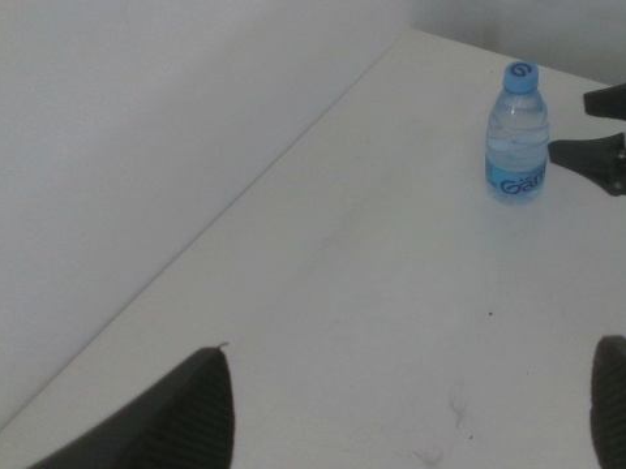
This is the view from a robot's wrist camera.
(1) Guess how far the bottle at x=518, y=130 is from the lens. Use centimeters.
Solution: 58.0 centimeters.
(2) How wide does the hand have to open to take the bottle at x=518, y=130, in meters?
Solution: 0.060 meters.
